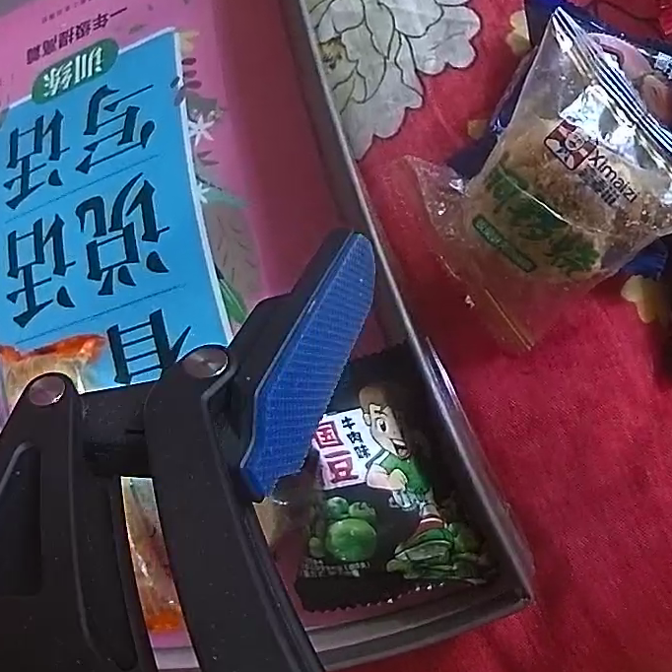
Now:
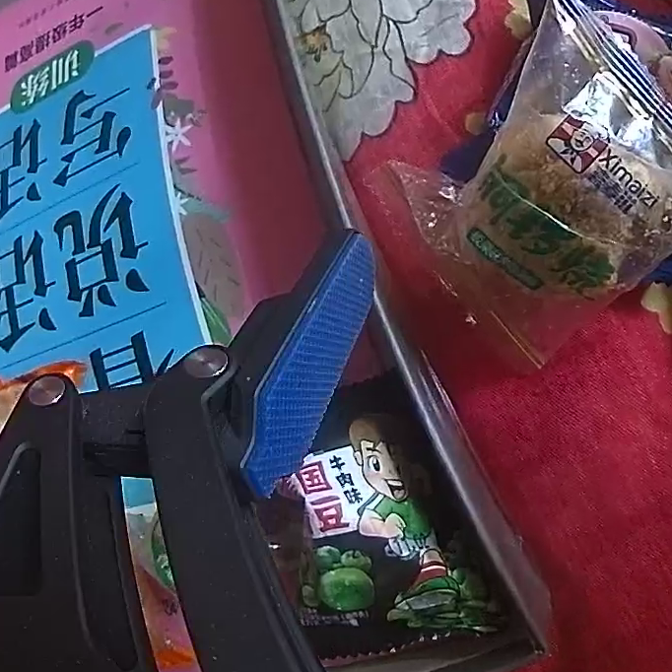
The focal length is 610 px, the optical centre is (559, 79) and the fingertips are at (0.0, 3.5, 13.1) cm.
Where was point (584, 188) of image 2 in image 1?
[575, 183]
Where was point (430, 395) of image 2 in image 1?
[431, 369]
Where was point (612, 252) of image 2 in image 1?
[597, 240]
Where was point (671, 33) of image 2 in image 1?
[655, 55]
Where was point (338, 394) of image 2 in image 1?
[348, 369]
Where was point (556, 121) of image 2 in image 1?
[553, 125]
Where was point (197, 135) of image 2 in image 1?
[219, 131]
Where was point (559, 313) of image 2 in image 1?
[548, 298]
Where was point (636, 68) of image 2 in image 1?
[622, 83]
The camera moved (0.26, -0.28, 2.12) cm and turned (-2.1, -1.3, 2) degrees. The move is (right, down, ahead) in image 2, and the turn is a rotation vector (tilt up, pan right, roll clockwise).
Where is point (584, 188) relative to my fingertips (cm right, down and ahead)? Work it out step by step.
Same point in image 1: (575, 183)
Lens distortion: small
Without the rotation = (575, 183) rotated by (2.1, 1.3, -2) degrees = (592, 159)
Disparity in y = 159 − 188 = -29 px
Pixels from centre = 159 − 79 = 80 px
Depth = (focal length × move down − pixels from centre × move ahead) / disparity = (610 × (-0.28) − 80 × 2.12) / (-29) = (-170.8 − 169.6) / (-29) = -340.4 / (-29) = 11.7 cm
Right of the camera = (x − centre x) × depth / focal length = (584 − 559) × 11.7 / 610 = 0.5 cm
Down from the camera = (y − centre y) × depth / focal length = (188 − 79) × 11.7 / 610 = 2.1 cm
From the fingertips = (right, down, depth) − fingertips = (0.5, 2.1, 11.7) − (0.0, 3.5, 13.1) = (0.5, -1.4, -1.4) cm
Would closing now pinch that exact spot? maybe
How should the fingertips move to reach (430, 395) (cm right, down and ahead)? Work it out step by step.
Same point in image 1: (431, 369)
Lens distortion: too large to triangulate
Estimated depth ≈ 12.1 cm
Right of the camera ≈ -2.9 cm
Down from the camera ≈ 7.1 cm
From the fingertips = (right, down, depth) − fingertips = (-2.9, 7.1, 12.1) − (0.0, 3.5, 13.1) = (-2.9, 3.6, -1.0) cm
Would closing now pinch that exact spot? no
